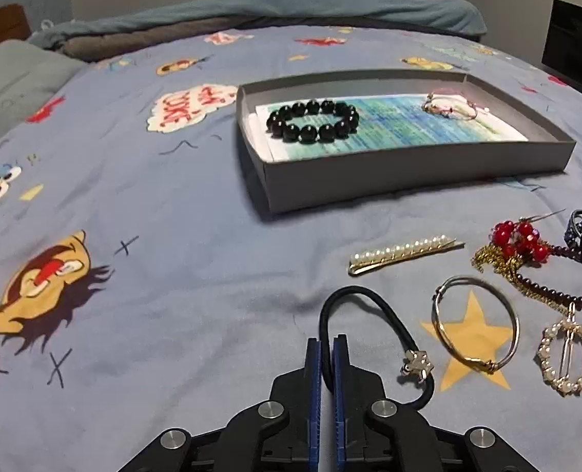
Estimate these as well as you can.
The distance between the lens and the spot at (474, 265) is 15cm.
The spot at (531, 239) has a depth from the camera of 14cm.
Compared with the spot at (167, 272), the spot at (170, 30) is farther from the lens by 69cm.
